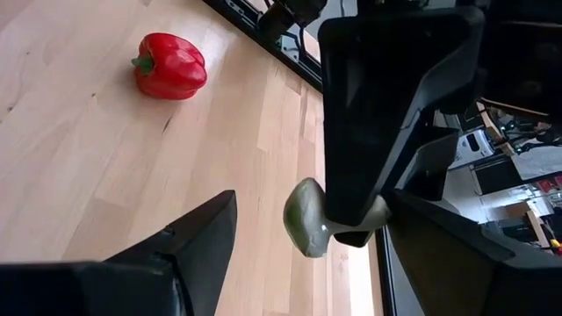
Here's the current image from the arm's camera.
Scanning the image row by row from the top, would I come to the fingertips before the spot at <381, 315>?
Yes.
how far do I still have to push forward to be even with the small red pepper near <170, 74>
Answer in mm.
275 millimetres.
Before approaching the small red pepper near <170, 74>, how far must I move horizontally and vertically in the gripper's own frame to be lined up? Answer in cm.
Left by 15.0 centimetres and up by 2.9 centimetres.
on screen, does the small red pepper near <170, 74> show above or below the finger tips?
Above.
